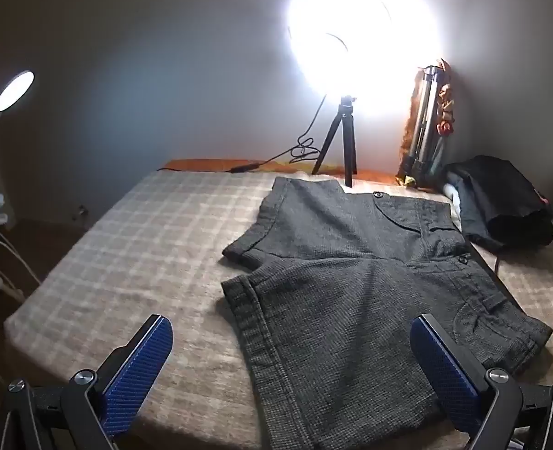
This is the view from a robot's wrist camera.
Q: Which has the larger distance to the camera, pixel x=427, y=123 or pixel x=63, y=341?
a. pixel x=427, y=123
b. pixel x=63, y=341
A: a
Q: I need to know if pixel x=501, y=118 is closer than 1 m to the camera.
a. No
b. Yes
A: b
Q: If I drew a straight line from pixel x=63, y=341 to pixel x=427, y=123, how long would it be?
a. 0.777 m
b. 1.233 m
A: a
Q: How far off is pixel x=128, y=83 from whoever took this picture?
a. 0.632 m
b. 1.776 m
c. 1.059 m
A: a
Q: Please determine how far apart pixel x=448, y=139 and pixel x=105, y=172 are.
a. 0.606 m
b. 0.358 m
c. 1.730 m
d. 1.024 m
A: d
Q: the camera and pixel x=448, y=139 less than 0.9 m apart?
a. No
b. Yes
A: b
